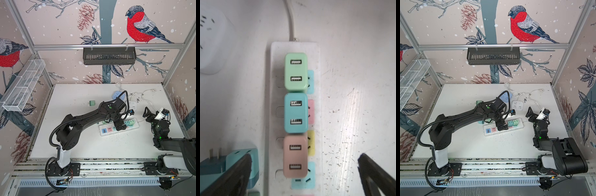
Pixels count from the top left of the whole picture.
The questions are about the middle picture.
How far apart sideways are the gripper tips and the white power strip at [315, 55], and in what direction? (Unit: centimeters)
1.9 centimeters to the right.
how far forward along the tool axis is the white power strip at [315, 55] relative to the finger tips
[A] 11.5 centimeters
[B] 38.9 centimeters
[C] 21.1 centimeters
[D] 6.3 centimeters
A
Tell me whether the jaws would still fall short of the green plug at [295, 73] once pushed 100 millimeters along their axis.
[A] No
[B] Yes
A
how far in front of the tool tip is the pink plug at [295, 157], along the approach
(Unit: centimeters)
1.5 centimeters.
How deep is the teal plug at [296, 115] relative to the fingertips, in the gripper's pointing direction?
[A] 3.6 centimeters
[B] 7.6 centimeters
A
